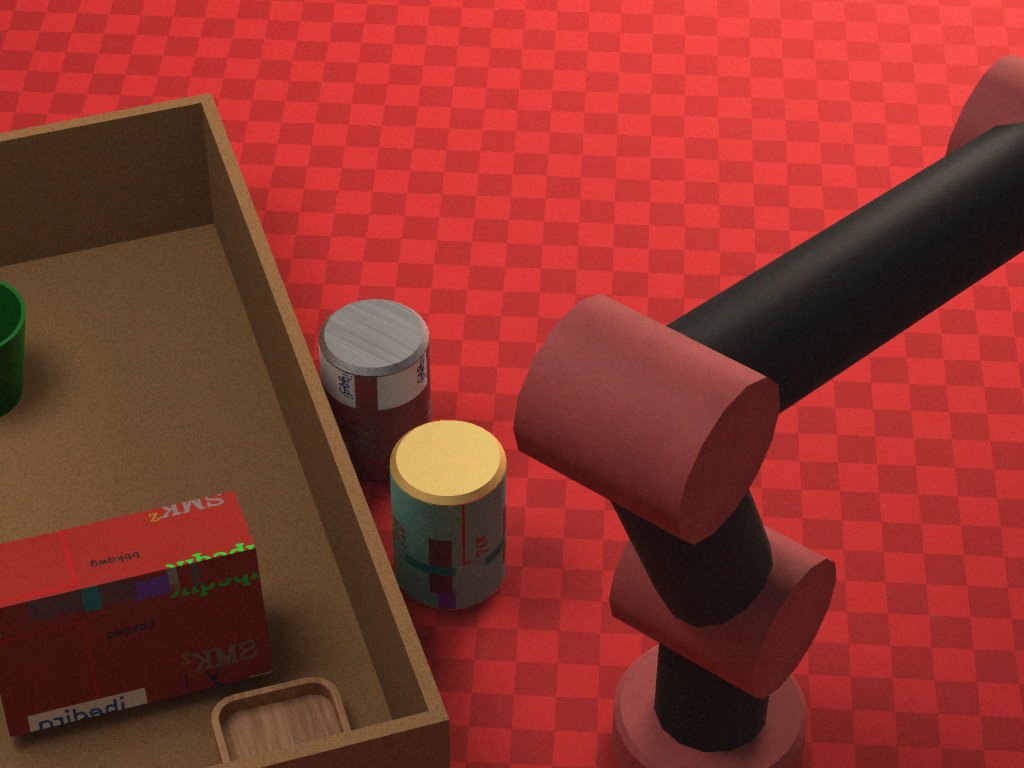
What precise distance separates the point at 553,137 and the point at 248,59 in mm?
269

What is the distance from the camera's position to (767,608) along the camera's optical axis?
1384mm

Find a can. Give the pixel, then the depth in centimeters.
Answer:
[375, 379], 162.4 centimeters

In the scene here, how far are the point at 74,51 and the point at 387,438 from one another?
1.836ft

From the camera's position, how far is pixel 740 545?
4.347 feet

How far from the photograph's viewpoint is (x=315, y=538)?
5.442 ft

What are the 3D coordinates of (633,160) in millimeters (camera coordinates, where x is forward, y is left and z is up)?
(1944, -96, 176)

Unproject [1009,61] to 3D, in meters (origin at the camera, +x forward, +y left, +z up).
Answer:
(1.441, -0.290, 0.188)

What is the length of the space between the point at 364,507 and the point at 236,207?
31.3 cm

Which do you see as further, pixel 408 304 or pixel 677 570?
pixel 408 304

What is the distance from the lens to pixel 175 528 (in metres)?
1.527

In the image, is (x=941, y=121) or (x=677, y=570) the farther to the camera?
(x=941, y=121)

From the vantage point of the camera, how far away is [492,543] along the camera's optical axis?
1588mm

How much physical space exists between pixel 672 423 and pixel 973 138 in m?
0.351

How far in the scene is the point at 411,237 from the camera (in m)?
1.878

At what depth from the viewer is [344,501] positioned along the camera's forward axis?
5.081 ft

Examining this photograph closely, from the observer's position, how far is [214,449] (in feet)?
5.631

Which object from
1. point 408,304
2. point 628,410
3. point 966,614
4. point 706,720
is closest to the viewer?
point 628,410
